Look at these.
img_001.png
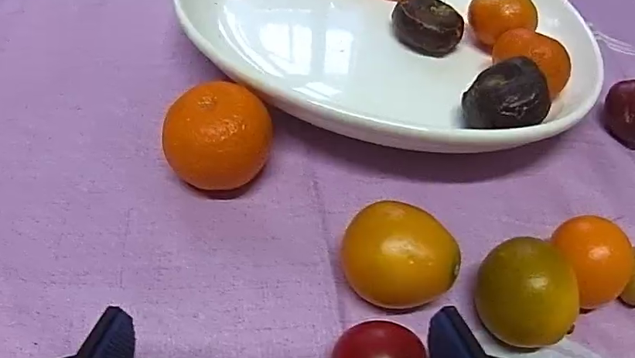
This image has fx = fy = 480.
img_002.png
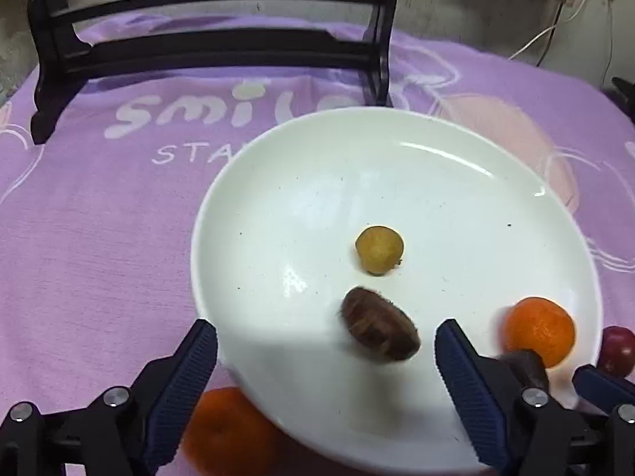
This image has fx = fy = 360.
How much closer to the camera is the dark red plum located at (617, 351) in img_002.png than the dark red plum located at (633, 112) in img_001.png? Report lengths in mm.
53 millimetres
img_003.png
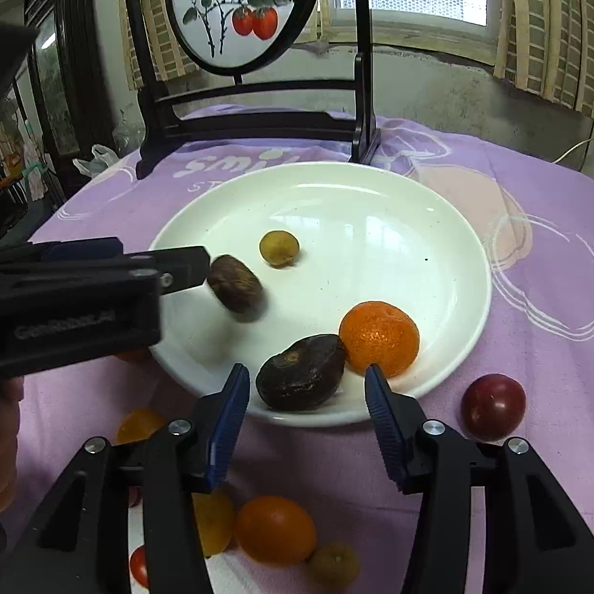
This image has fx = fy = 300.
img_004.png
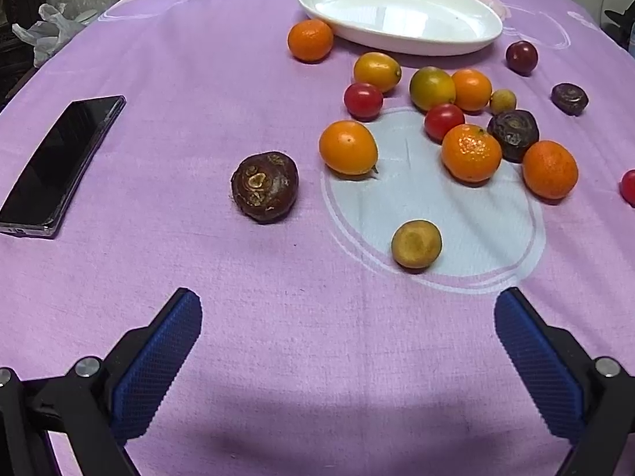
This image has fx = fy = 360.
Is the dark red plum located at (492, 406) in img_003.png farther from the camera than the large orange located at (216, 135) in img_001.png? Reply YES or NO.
NO
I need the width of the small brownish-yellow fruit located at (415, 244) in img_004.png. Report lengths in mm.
28 millimetres
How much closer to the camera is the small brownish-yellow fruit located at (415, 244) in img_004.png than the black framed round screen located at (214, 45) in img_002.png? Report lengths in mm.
115 millimetres
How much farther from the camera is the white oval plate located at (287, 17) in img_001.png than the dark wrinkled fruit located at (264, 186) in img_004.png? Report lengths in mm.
67 millimetres
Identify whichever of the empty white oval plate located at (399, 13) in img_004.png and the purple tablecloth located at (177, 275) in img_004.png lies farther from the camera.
the empty white oval plate
